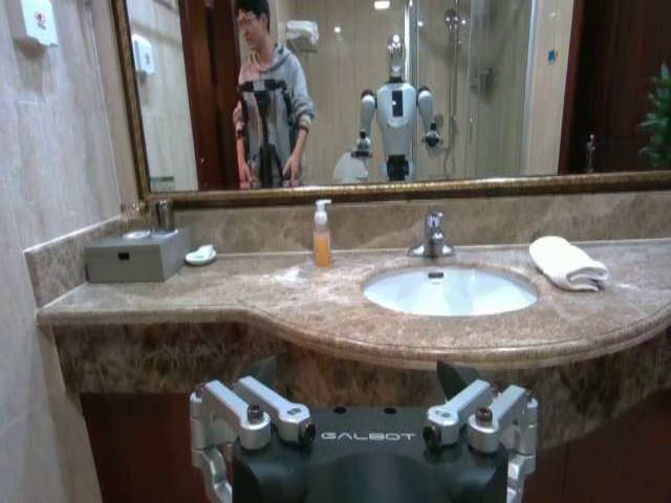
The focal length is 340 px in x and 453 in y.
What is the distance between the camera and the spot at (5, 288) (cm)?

About 82.6 centimetres from the camera.

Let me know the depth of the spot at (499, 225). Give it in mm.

Maybe 1130 millimetres.

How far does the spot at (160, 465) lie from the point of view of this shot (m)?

About 1.091 metres.

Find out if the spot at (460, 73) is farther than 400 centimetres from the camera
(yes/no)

no

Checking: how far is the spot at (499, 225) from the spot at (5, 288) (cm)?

138.9 centimetres or so.

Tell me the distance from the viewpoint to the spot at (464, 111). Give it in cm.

Close to 325.5 centimetres.

